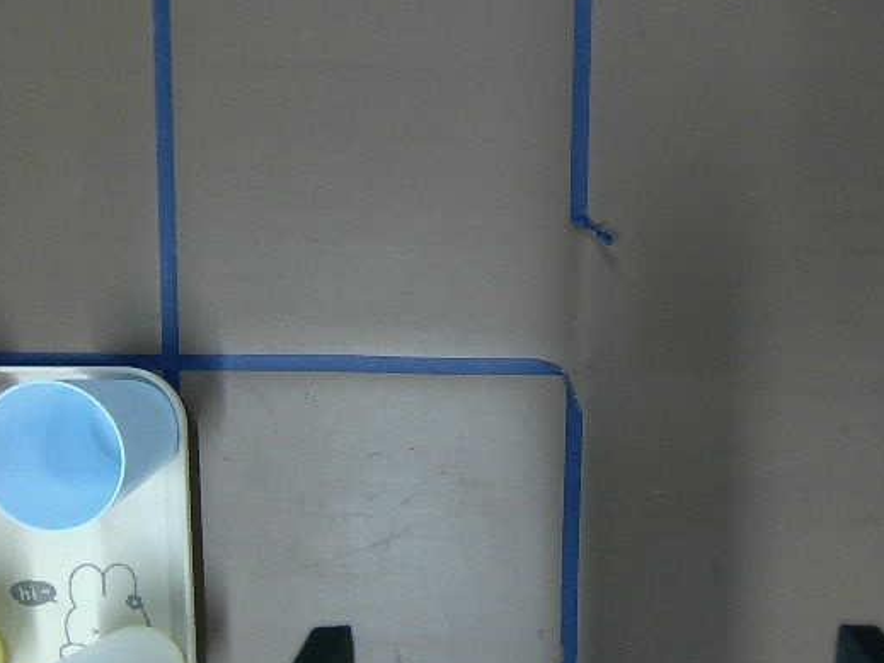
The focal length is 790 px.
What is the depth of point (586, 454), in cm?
47.2
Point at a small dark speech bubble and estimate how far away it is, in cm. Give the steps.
Pixel: (31, 593)
Edge pixels: (11, 593), (55, 593)
Size in pixels = 55 - 11 = 44 px
Actual size ~ 2.8 cm
Distance from the camera = focal length * actual size / size in pixels = 790 * 2.8 / 44 = 50.3 cm
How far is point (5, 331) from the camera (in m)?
0.472
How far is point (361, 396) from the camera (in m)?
0.471
